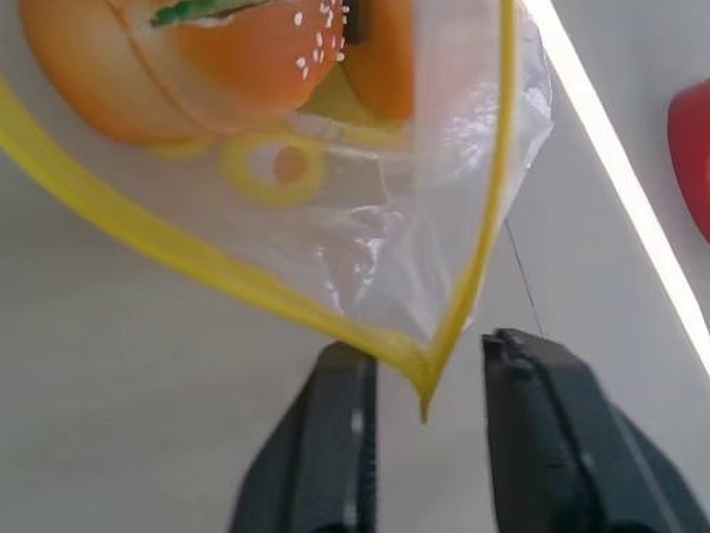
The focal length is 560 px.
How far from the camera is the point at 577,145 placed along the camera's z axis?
0.850 feet

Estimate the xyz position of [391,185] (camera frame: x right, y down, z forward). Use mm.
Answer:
(10, -22, 156)

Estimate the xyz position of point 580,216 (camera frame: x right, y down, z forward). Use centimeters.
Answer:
(10.0, -2.2, 24.5)

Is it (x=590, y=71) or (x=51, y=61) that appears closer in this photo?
(x=51, y=61)

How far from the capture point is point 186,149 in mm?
136

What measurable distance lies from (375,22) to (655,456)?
0.136m

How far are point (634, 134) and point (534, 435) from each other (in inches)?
11.07

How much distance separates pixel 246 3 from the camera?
0.114 metres

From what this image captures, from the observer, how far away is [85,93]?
12.2 centimetres

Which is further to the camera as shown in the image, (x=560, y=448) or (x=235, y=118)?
(x=235, y=118)

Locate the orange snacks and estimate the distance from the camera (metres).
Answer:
(203, 46), 0.115 metres

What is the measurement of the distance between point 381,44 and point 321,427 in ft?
0.407

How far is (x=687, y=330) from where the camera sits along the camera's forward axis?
0.284 meters

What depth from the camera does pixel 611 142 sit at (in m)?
0.280

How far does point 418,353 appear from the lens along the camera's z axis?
0.316 feet

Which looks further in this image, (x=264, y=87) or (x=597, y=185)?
(x=597, y=185)

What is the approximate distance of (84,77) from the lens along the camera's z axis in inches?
4.75

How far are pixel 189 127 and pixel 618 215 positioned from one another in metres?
0.215
